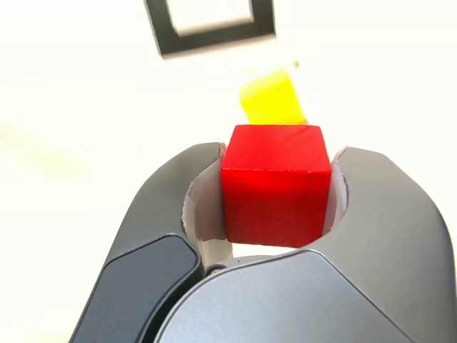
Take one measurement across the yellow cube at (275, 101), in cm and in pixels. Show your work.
True span ≈ 4.0 cm
Endpoints: (244, 112), (296, 94)
Span in the image = √((296 − 244)² + (112 − 94)²) = 55 px
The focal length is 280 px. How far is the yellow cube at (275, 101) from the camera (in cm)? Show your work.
Depth = focal length × true span ÷ span in the image = 280 × 4.0 ÷ 55 = 20.4 cm
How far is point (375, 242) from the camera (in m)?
0.063
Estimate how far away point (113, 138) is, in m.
0.279
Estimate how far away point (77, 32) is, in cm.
22.9
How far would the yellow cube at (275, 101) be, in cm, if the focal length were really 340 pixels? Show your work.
Depth = focal length × true span ÷ span in the image = 340 × 4.0 ÷ 55 = 24.7 cm
